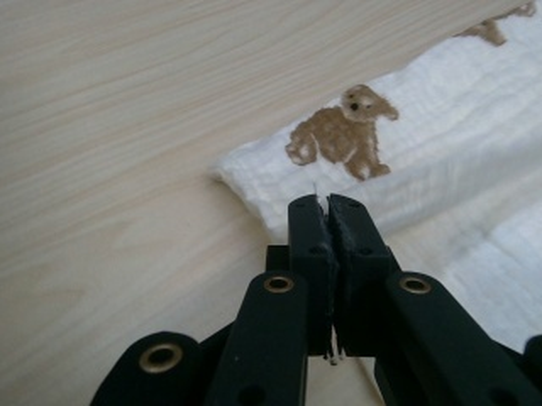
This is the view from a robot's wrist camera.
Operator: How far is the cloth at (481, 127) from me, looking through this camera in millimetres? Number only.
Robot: 200
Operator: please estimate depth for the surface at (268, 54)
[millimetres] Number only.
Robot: 257
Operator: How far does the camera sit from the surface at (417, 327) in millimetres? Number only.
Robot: 60
